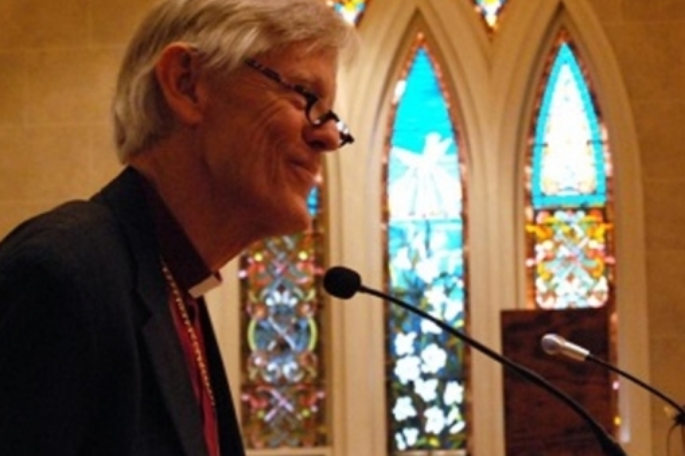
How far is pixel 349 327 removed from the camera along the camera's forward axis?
14.2m

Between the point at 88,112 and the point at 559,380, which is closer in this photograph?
the point at 559,380

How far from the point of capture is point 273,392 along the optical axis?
1437 centimetres

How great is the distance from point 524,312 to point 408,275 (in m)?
1.86

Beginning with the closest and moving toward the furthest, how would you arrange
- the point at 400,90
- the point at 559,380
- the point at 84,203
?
1. the point at 84,203
2. the point at 559,380
3. the point at 400,90

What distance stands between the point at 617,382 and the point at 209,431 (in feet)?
34.8

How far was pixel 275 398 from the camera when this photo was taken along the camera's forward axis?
1435cm

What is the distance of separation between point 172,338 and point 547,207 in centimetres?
1124

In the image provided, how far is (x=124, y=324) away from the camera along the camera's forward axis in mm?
2955

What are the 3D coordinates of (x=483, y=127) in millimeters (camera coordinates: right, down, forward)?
(669, -478, 14243)

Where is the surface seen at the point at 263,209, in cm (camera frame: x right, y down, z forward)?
(-9, -2, 333)

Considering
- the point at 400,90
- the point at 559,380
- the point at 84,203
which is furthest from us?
the point at 400,90

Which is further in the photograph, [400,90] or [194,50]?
[400,90]

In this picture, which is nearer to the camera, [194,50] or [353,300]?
[194,50]

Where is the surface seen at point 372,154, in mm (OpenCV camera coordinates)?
(141, -353, 14350)

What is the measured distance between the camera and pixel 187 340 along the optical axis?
333cm

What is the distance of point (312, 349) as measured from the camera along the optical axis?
47.3 ft

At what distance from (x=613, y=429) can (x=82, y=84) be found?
3.13 meters

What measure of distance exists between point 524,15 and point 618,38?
1.78ft

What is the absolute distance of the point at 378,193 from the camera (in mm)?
14389

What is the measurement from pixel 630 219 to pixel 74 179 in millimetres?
2667

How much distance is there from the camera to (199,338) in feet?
11.2

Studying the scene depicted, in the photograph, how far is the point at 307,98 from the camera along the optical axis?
339cm
